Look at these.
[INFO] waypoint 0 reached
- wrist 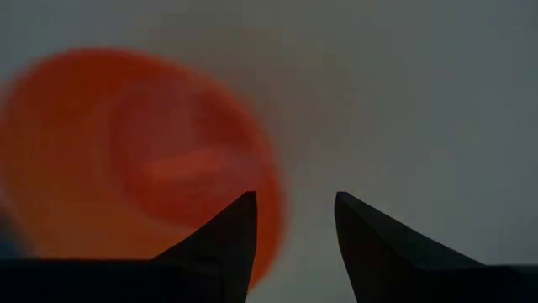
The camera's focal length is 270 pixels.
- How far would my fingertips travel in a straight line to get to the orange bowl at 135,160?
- 94 millimetres.
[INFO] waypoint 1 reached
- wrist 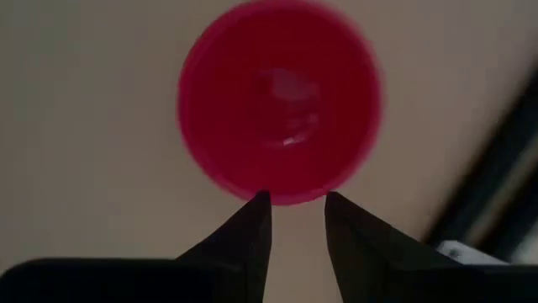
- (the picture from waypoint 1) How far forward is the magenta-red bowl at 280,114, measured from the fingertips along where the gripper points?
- 88 millimetres.
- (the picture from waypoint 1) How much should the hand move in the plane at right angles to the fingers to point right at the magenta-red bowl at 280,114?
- Left 4 millimetres and up 15 millimetres.
